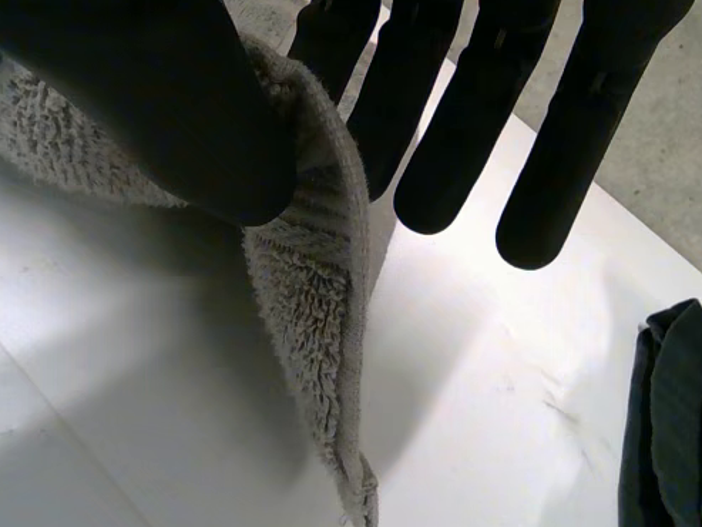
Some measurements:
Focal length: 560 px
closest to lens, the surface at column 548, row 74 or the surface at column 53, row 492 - The surface at column 53, row 492.
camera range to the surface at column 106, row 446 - 12.4 centimetres.
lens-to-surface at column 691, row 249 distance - 53.7 centimetres.
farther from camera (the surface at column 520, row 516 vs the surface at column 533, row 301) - The surface at column 533, row 301.
